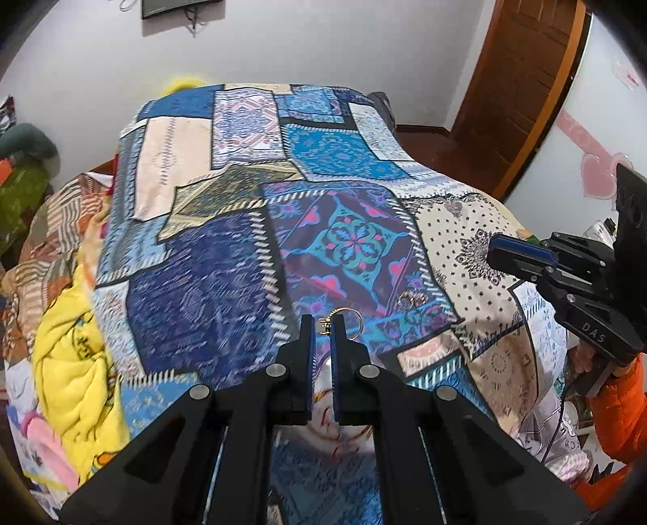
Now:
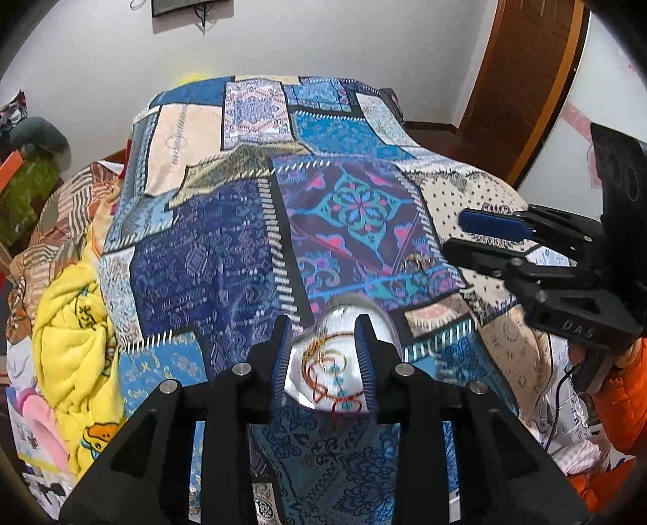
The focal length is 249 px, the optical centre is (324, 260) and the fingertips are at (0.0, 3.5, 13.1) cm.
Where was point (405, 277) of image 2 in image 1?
[398, 316]
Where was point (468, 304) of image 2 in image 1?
[458, 340]
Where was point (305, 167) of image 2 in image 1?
[299, 198]
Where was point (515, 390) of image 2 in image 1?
[499, 419]
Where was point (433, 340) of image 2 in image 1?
[424, 378]
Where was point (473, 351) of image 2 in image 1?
[462, 386]
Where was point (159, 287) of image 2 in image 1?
[157, 329]
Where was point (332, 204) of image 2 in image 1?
[326, 241]
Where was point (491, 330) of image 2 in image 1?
[479, 363]
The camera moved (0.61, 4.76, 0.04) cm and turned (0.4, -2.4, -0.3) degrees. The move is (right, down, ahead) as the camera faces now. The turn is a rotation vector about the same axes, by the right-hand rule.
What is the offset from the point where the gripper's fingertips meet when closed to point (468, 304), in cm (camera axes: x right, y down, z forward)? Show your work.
Same point in image 1: (458, 340)
Lens distortion: too large to triangulate
Estimated depth ≈ 24.9 cm
Right of the camera ≈ 16.5 cm
Down from the camera ≈ 5.1 cm
Offset = (right, down, depth) - fingertips = (16.5, 5.1, 24.9) - (0.0, 3.5, 13.1) = (16.5, 1.6, 11.8) cm
Between the fingers? no
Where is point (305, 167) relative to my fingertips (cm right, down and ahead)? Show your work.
Same point in image 1: (299, 198)
Lens distortion: too large to triangulate
Estimated depth ≈ 33.2 cm
Right of the camera ≈ -2.6 cm
Down from the camera ≈ -13.1 cm
Offset = (right, down, depth) - fingertips = (-2.6, -13.1, 33.2) - (0.0, 3.5, 13.1) = (-2.6, -16.6, 20.1) cm
Between the fingers? no
